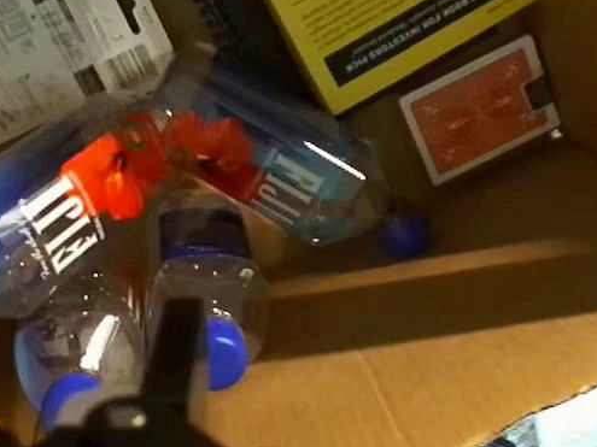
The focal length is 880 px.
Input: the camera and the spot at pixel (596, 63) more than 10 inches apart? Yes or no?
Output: Yes.
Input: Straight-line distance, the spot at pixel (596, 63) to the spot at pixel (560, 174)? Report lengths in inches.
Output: They're about 3.4 inches apart.
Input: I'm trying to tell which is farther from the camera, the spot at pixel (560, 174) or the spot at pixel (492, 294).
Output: Farther: the spot at pixel (560, 174)
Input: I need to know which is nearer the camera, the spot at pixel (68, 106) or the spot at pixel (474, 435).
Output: The spot at pixel (474, 435) is the nearer one.
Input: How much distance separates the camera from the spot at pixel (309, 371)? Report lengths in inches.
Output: Roughly 18.5 inches.
